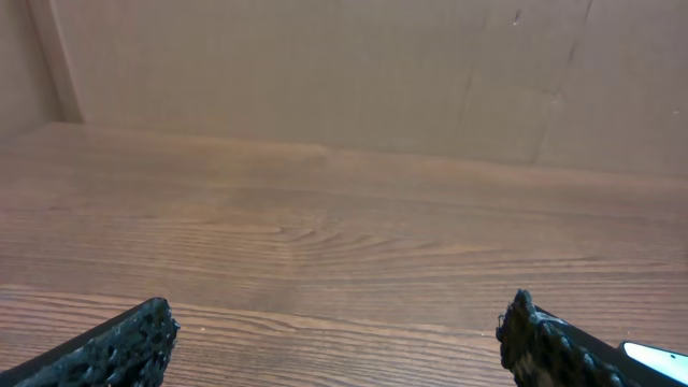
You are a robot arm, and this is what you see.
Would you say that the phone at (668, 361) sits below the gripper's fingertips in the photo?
Yes.
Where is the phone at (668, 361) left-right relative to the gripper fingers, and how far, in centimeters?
25.8 centimeters right.
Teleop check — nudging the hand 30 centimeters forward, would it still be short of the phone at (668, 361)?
No.
